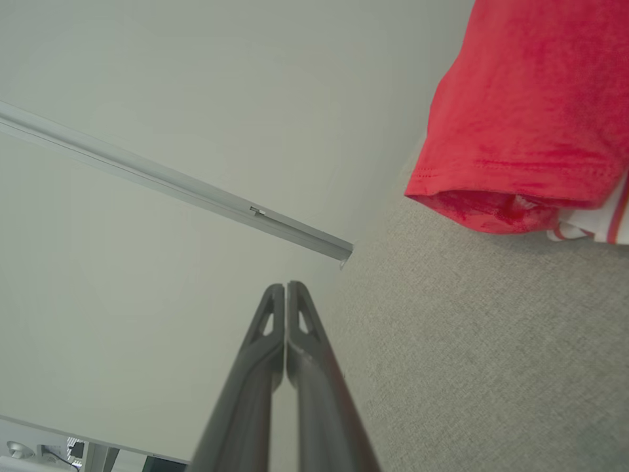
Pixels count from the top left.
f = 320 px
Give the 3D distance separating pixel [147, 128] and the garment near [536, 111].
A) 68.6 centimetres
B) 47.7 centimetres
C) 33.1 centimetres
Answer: A
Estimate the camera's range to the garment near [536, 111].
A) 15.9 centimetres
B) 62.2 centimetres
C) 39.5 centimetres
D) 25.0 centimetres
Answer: A
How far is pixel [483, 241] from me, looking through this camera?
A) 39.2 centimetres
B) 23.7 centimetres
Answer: B
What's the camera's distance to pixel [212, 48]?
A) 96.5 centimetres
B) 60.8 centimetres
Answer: B
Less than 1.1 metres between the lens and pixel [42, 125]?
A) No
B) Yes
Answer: B
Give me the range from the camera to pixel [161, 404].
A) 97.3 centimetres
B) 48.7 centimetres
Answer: A
